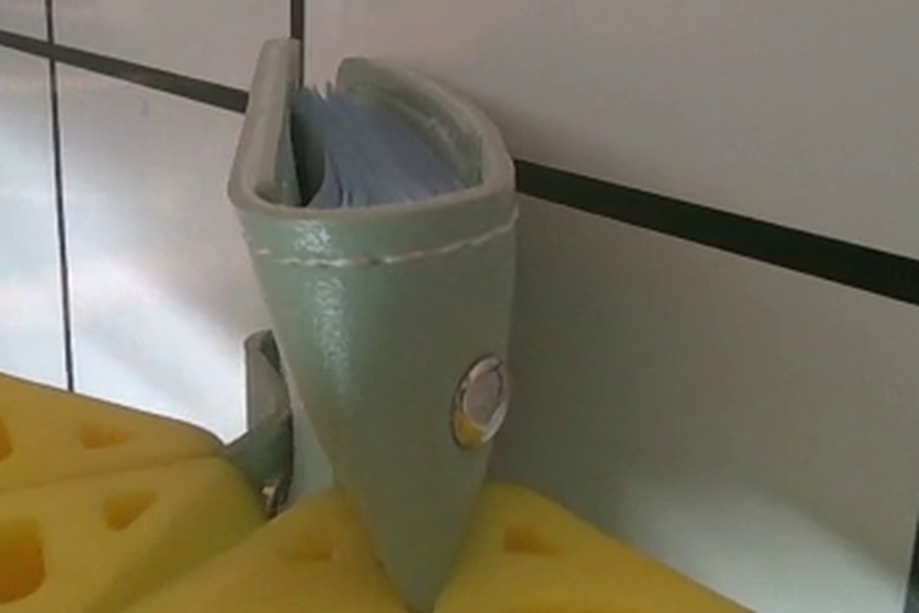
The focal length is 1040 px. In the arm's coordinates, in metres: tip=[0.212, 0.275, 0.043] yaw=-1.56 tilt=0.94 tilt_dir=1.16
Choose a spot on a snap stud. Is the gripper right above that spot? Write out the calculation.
Snap stud: pixel (480, 399)
Where the gripper would land: (650, 460)
Error right in the picture ≈ 0.013 m, after correcting for the viewing angle (in raw pixels, the point is left of the landing spot)
Error up in the picture ≈ 0.020 m
Picture right, in the arm's axes = (cos(yaw), sin(yaw)) = (cos(-1.56), sin(-1.56)) = (0.011, -1.000)
Picture up, in the arm's axes = (-sin(yaw), cos(yaw)) = (1.000, 0.011)
Move = error right × picture right + error up × picture up = 0.013 × (0.011, -1.000) + 0.020 × (1.000, 0.011) = (0.020, -0.013) m
Goal = tip + move = (0.212, 0.275) + (0.020, -0.013) = (0.232, 0.262) m
Distance to move = √(0.020² + (-0.013)²) = 0.024 m
Lined up (within 0.02 m)? 0.024 ≥ 0.02, so no
